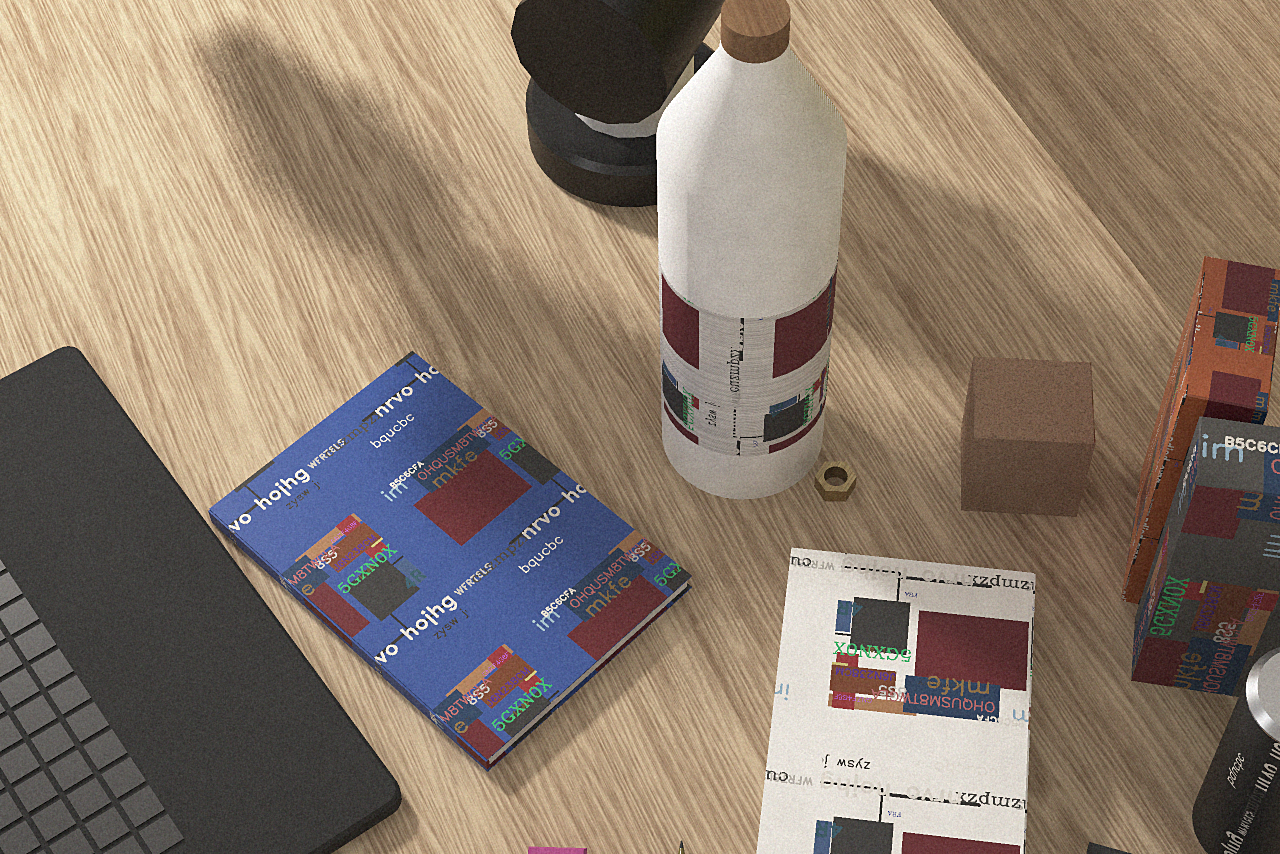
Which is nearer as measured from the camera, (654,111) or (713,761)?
(713,761)

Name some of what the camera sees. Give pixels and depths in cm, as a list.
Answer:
- box (1026, 436): 110.1 cm
- book (451, 556): 113.2 cm

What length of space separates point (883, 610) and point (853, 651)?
2.8 cm

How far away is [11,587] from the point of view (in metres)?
1.125

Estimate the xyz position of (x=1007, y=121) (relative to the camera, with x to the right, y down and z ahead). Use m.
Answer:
(0.223, -0.186, 1.322)

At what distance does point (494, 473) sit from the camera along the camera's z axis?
45.77 inches

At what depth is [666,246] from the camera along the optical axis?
1.035 m

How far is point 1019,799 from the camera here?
3.362ft

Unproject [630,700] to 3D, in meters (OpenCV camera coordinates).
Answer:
(-0.005, 0.138, 1.095)

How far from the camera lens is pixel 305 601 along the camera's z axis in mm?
1123

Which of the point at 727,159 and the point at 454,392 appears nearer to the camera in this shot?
the point at 727,159

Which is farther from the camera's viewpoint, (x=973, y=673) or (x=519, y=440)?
(x=519, y=440)

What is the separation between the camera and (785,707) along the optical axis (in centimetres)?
105.6

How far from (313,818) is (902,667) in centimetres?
29.5

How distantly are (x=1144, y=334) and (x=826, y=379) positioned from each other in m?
0.211

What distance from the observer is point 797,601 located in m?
1.091

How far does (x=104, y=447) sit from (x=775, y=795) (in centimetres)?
41.7

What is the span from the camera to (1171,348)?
1.218 m
